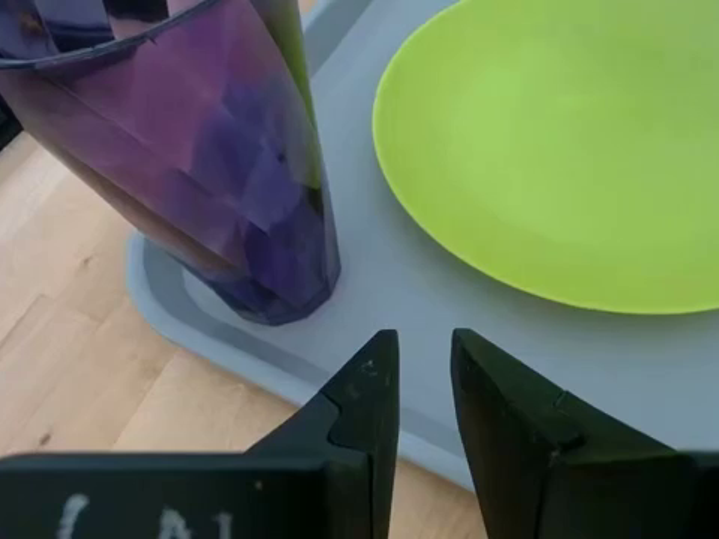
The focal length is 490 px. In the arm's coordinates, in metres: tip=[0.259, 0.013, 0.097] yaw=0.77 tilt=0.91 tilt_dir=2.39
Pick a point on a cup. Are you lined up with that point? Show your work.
Cup: at (198, 165)
Where the gripper would land if lowered straight down: (426, 450)
Gap right in the picture ≈ -0.059 m
Gap up in the picture ≈ 0.054 m
Picture right, in the arm's axes = (cos(yaw), sin(yaw)) = (cos(0.77), sin(0.77)) = (0.718, 0.696)
Picture up, in the arm's axes = (-sin(yaw), cos(yaw)) = (-0.696, 0.718)
Move = gap right × picture right + gap up × picture up = -0.059 × (0.718, 0.696) + 0.054 × (-0.696, 0.718) = (-0.080, -0.002) m
Goal = tip + move = (0.259, 0.013) + (-0.080, -0.002) = (0.179, 0.011) m
Length of the move = √((-0.080)² + (-0.002)²) = 0.080 m
Lined up (within 0.02 m)? 0.080 ≥ 0.02, so no
